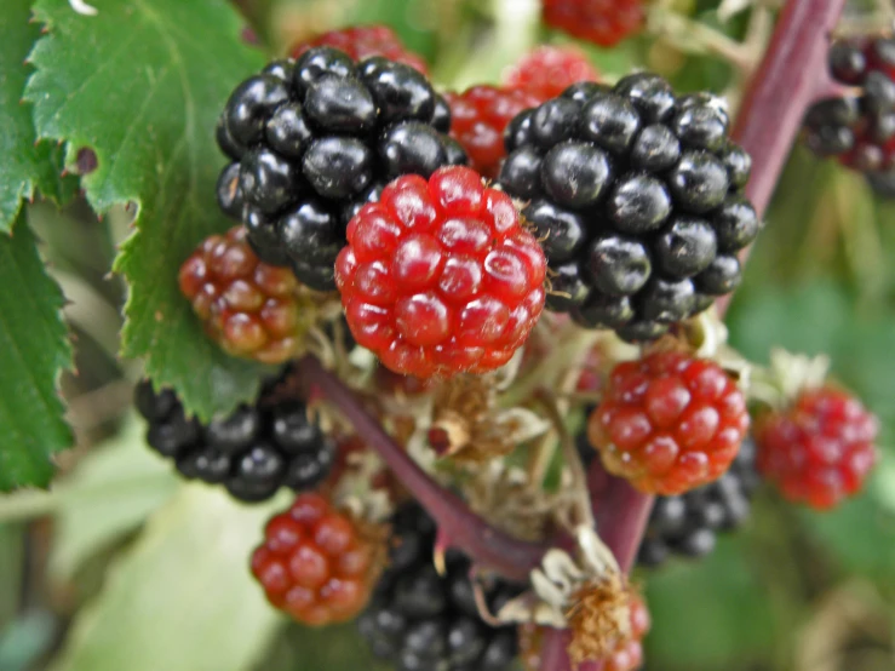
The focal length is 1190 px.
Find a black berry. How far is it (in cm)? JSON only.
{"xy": [325, 152], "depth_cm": 8.8}
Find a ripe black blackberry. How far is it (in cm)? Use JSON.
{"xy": [631, 202], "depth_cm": 8.8}
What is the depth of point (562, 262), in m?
0.090
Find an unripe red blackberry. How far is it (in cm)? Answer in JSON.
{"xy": [440, 275], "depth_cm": 8.1}
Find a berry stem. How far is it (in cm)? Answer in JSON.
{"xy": [426, 486], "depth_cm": 10.6}
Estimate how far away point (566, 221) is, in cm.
8.8
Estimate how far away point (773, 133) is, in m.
0.110
